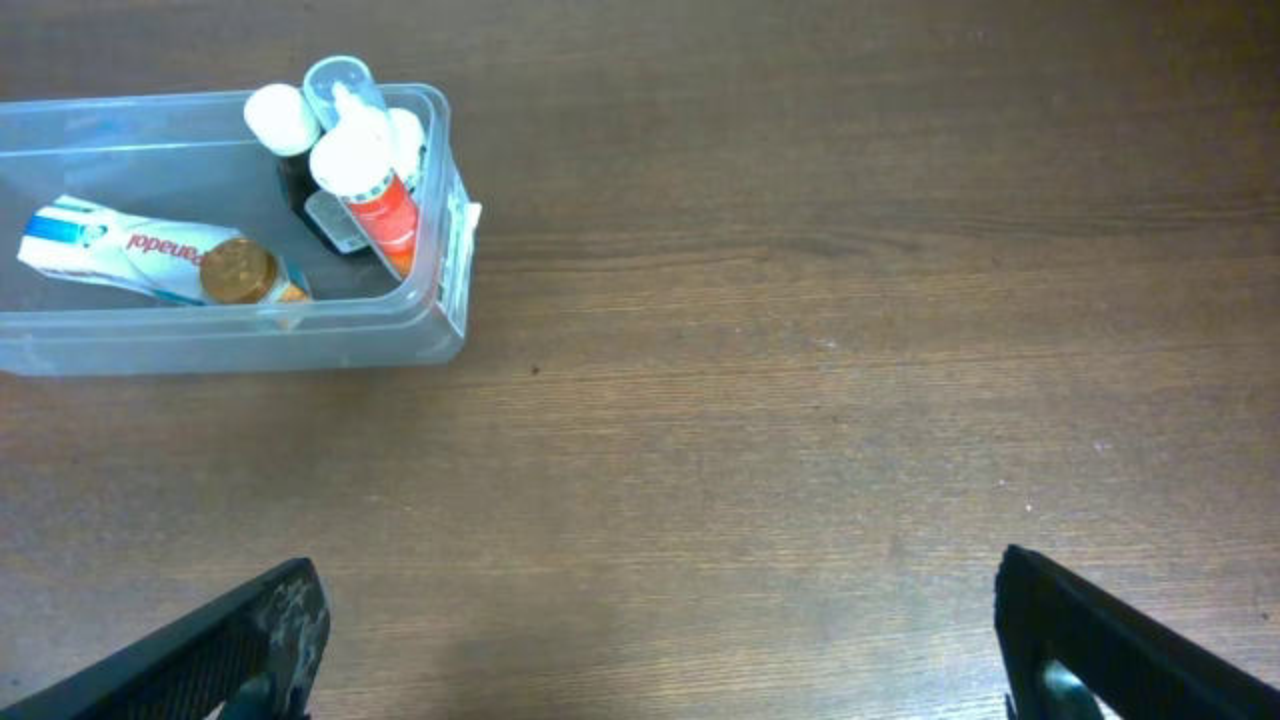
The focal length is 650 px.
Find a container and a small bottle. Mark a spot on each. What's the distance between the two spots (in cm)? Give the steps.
Container: pixel (157, 157), depth ~ 38.4 cm
Small bottle: pixel (283, 121), depth ~ 32.1 cm
Difference in the image plane ~ 11.1 cm
Depth difference = 38.4 - 32.1 = 6.3 cm
Distance = sqrt(difference in the image plane**2 + depth difference**2) = sqrt(11.1**2 + 6.3**2) = 12.8 cm
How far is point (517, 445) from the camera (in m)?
0.374
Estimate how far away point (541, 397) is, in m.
0.383
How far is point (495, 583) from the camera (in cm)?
34.7
